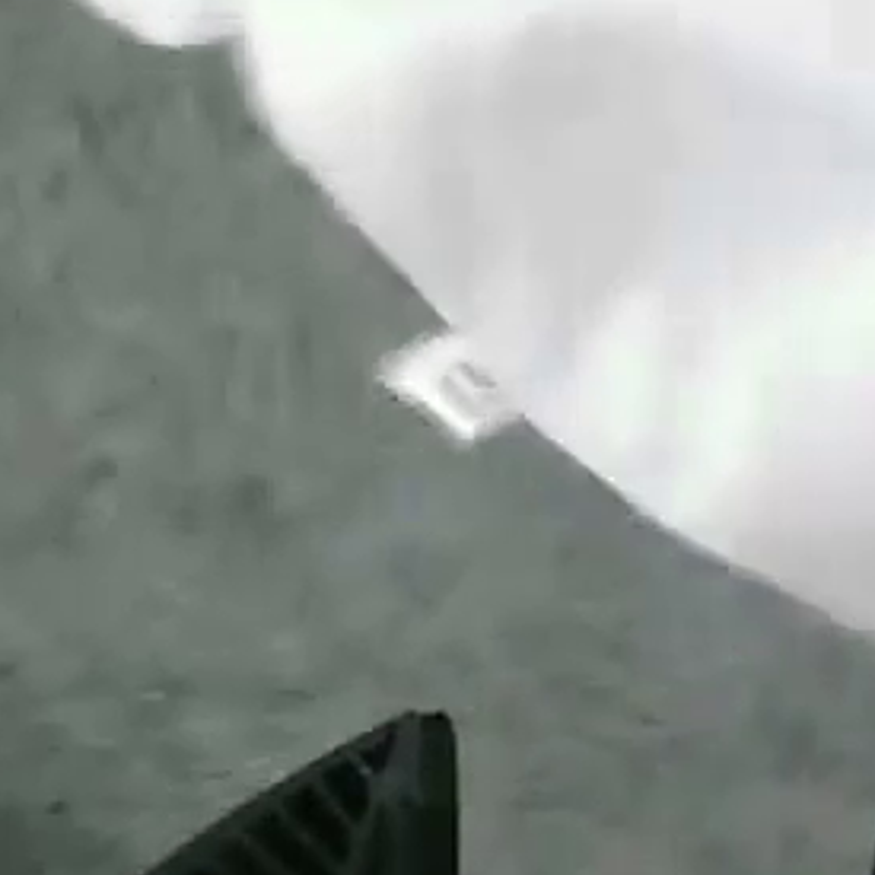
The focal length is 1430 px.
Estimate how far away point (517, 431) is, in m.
0.177
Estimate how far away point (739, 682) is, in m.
0.193
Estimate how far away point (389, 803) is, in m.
0.119
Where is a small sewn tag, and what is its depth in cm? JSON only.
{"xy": [431, 377], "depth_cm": 17.5}
